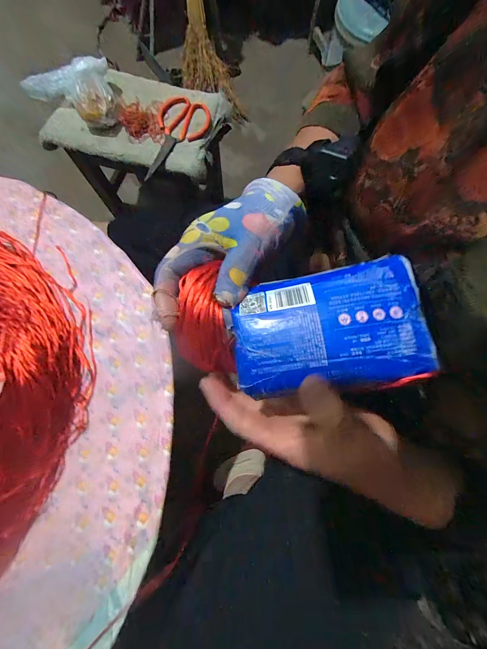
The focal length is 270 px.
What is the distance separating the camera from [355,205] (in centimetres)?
20.5

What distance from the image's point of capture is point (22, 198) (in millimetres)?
394

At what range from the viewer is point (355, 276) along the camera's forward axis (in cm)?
18.0

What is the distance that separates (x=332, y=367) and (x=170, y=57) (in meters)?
1.382

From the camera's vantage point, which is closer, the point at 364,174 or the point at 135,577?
the point at 364,174

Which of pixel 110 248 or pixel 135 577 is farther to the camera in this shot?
pixel 110 248

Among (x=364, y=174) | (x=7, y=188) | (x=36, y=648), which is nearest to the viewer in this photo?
(x=364, y=174)

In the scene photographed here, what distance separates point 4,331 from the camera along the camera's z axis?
0.309m

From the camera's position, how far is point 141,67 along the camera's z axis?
3.240 feet

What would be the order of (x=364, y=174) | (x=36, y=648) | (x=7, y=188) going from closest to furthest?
1. (x=364, y=174)
2. (x=36, y=648)
3. (x=7, y=188)

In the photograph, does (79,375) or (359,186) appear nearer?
(359,186)

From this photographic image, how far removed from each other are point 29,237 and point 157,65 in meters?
1.074

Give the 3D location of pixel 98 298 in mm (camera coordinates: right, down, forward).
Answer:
(-199, -37, 364)

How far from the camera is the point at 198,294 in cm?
18.8

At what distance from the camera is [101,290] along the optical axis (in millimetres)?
367

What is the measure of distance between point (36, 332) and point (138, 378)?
13.2 cm

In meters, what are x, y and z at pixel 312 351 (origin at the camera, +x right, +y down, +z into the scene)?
(0.044, 0.017, 0.170)

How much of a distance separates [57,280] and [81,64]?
0.422 meters

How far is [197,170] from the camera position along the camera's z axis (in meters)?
0.512

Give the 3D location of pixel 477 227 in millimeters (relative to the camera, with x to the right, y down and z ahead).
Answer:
(121, -51, 134)

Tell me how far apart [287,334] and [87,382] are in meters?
0.295

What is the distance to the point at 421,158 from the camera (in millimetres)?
154

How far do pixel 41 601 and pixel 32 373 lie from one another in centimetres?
25.1
